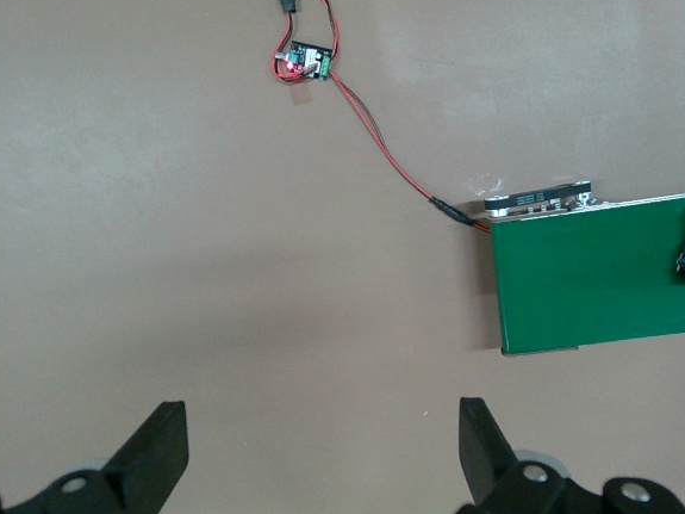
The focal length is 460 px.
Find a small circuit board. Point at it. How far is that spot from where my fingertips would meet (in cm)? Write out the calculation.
Where the fingertips would meet: pixel (326, 410), depth: about 16.4 cm
Small circuit board: pixel (307, 60), depth: about 53.0 cm
Ahead = object depth - fingertip depth = 53.0 - 16.4 = 36.6 cm
Right of the fingertips: about -4.4 cm
Down from the fingertips: about -26.4 cm
Straight-line distance = sqrt(ahead^2 + right^2 + down^2) = sqrt(36.6^2 + (-4.4)^2 + (-26.4)^2) = 45.3 cm
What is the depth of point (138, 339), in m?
0.614
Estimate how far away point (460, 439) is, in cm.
14.8
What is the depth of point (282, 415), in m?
0.619
